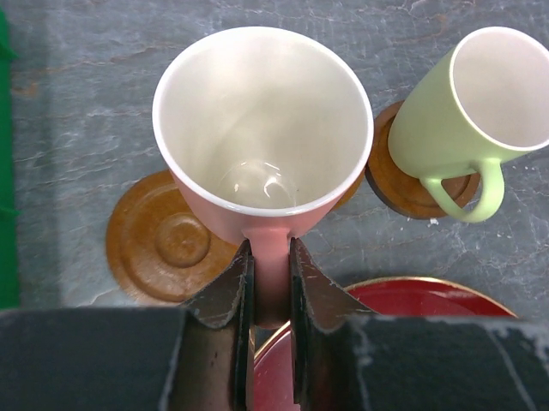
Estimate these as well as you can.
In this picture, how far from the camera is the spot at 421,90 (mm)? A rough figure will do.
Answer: Roughly 227 millimeters from the viewpoint.
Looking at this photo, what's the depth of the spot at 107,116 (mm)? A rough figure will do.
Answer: It's roughly 268 millimeters from the lens.
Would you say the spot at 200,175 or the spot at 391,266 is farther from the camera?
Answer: The spot at 391,266 is more distant.
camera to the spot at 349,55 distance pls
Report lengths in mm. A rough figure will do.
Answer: Close to 316 millimeters.
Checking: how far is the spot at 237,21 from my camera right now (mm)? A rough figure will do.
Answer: Looks like 304 millimeters.
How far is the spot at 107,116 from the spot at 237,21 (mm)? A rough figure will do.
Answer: They're about 143 millimeters apart.
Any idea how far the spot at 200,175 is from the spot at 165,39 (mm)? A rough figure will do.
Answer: Somewhere around 188 millimeters.
